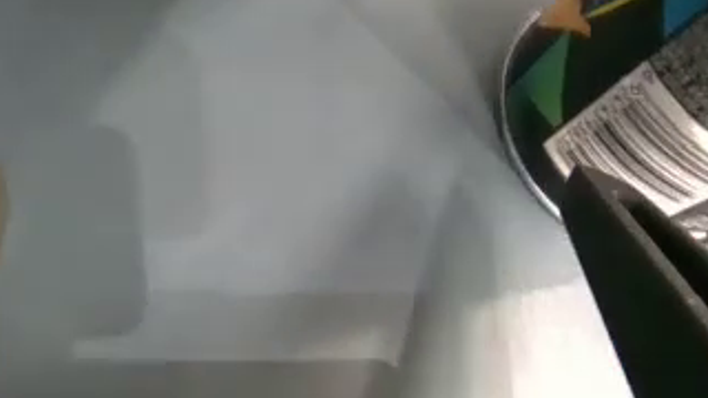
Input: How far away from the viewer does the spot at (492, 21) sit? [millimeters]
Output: 175 millimeters.
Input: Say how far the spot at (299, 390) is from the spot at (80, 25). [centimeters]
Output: 9 centimeters.
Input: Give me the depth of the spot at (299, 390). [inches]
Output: 5 inches.
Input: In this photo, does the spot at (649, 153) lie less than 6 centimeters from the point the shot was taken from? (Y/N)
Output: N.
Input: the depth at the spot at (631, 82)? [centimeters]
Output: 13 centimeters.
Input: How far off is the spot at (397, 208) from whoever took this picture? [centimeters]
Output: 15 centimeters.
